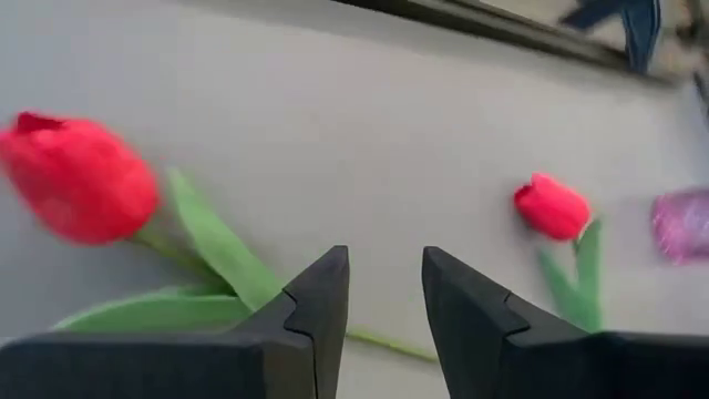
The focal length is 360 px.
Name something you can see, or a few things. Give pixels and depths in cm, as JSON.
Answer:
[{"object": "red bud", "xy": [78, 178], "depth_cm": 10.4}]

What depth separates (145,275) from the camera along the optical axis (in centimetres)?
13.7

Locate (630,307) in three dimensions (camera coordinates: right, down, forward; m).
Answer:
(0.223, 0.085, 0.289)

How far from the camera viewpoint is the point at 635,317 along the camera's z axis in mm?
288

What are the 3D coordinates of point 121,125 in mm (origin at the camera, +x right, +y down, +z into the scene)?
(-96, -31, 145)

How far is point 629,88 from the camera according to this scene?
37.2 centimetres

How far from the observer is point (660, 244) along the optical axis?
33.4 centimetres

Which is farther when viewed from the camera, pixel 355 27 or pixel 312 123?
pixel 355 27

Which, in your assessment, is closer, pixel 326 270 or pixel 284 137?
pixel 326 270

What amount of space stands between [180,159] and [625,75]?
1.422 ft

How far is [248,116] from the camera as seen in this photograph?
17.1 centimetres

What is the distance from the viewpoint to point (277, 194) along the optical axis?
0.17 m

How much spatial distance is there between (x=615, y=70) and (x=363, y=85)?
311 mm

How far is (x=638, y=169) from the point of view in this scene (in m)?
0.34

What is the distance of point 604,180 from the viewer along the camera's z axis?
0.31m

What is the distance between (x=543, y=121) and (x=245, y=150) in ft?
0.77

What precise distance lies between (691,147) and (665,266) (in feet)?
0.58

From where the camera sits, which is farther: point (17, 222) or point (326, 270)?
point (17, 222)
